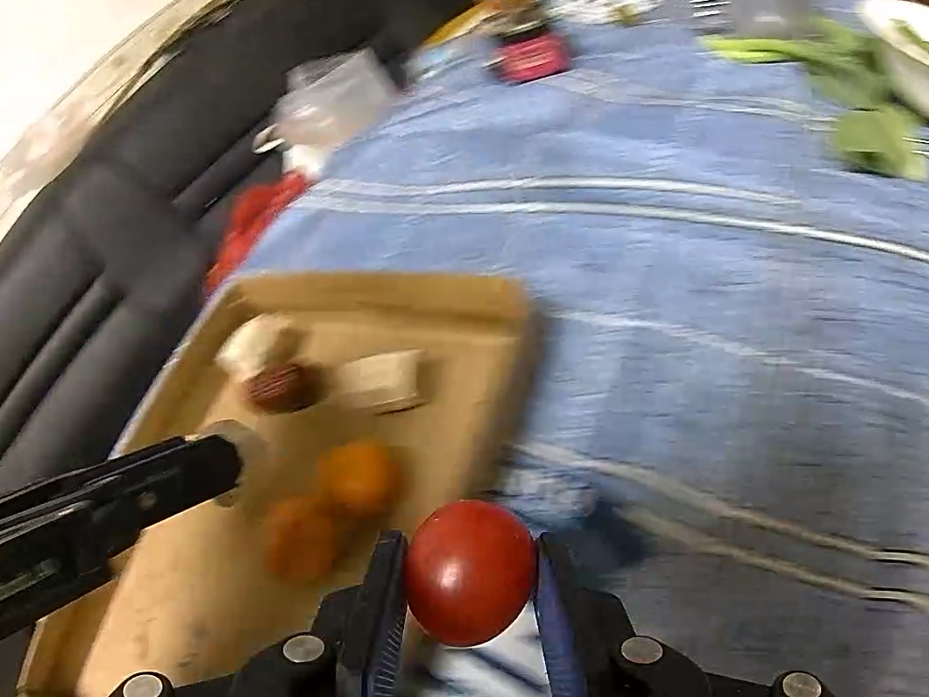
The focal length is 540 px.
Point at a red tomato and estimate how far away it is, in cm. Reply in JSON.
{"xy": [470, 562], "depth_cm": 10.6}
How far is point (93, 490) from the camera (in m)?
0.111
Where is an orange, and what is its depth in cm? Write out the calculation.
Pixel: (358, 475)
Edge pixels: (321, 489), (400, 469)
Size in pixels = √((400 - 321)² + (489 - 469)²) = 81 px
Physical size ≈ 3.4 cm
Depth = focal length · physical size / size in pixels = 540 · 3.4 / 81 = 22.7 cm
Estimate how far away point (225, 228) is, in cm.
96.5
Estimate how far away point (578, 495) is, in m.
0.204
